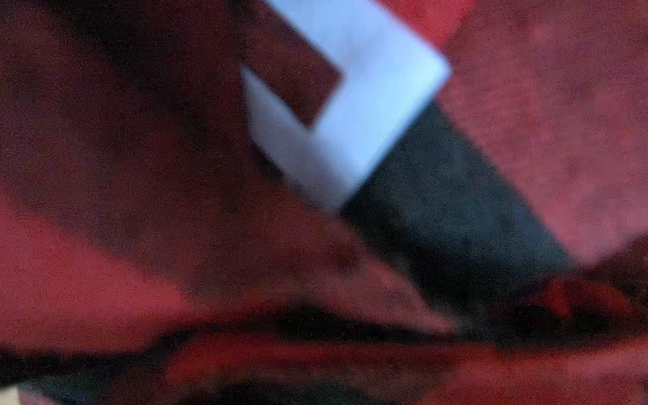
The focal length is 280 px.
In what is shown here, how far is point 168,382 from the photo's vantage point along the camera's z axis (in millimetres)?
56

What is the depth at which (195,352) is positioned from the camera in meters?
0.059

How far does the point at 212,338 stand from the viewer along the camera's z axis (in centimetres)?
6.1

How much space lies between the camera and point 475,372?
53 mm

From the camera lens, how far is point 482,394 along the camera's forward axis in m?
0.053

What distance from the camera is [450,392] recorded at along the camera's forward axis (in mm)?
53

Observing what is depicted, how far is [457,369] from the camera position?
0.053 meters
